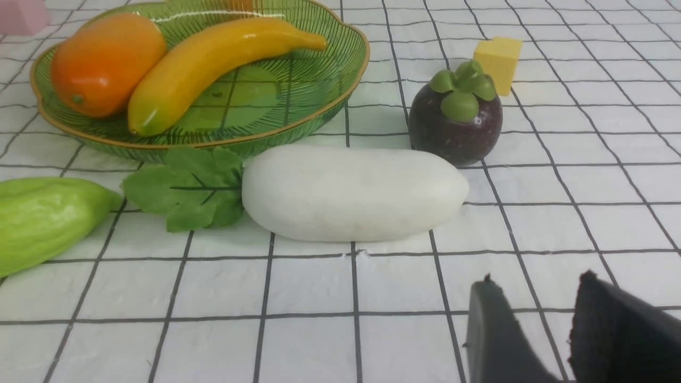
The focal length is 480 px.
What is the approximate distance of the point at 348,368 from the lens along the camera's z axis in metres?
0.229

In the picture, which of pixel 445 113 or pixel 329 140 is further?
pixel 329 140

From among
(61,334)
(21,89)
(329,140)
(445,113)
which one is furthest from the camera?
(21,89)

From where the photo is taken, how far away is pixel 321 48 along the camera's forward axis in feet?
1.429

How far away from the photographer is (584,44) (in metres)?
0.487

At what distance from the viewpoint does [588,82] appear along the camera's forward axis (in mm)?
432

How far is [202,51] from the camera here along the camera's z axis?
1.267ft

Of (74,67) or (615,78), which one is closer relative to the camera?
(74,67)

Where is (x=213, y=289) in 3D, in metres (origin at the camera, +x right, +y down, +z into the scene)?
(-0.074, 0.048, 0.262)

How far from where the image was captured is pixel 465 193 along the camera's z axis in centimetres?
28.5

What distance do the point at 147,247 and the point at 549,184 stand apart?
26.1 cm

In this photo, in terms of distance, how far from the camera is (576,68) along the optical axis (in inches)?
17.75

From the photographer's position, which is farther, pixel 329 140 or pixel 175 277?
pixel 329 140

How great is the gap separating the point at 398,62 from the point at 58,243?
0.321 m

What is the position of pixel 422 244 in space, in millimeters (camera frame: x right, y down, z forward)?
(43, 27, 288)

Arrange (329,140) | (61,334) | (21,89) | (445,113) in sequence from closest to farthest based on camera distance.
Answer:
1. (61,334)
2. (445,113)
3. (329,140)
4. (21,89)

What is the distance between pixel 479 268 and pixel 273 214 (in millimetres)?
120

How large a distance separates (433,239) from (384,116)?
13.6 cm

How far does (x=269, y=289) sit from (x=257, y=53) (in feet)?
0.791

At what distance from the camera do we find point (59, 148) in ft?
1.165

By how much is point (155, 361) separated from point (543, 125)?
318mm

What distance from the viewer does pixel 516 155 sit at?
35.3 centimetres

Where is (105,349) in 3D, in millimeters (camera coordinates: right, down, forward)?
(-119, 72, 235)
